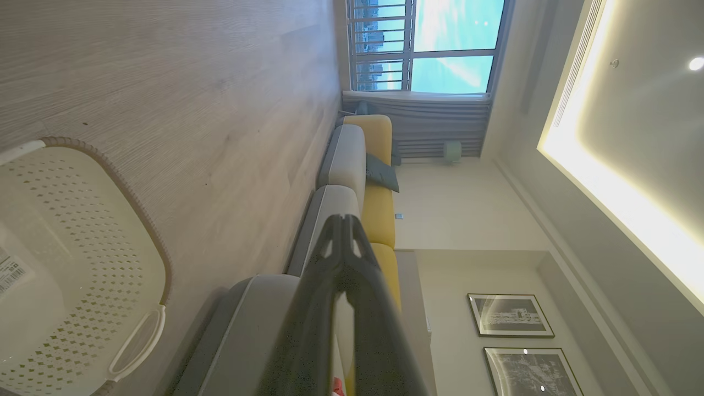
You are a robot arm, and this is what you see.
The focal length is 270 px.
1. What's the distance to the spot at (438, 363) from the camera position (meters)? Return JSON.
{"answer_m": 2.14}
2. What distance is the basket at pixel (82, 247) from the camera at (meters)? Return JSON.
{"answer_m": 0.42}
3. Is the spot at (460, 97) or the spot at (135, 181) the nearer one? Return JSON.
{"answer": "spot at (135, 181)"}
4. The spot at (425, 34) to the basket at pixel (82, 247), how far (meters)? Return JSON.
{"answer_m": 4.09}
5. Find out if the spot at (193, 226) is farther than 0.4 m from the camera
Return JSON.
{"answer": true}
6. Which object lies further away from the lens, the spot at (601, 155) or the spot at (425, 34)? Return JSON.
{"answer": "spot at (425, 34)"}
7. From where this photo was taken, how far away is the spot at (448, 47) (meters)? Return JSON.
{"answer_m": 3.62}
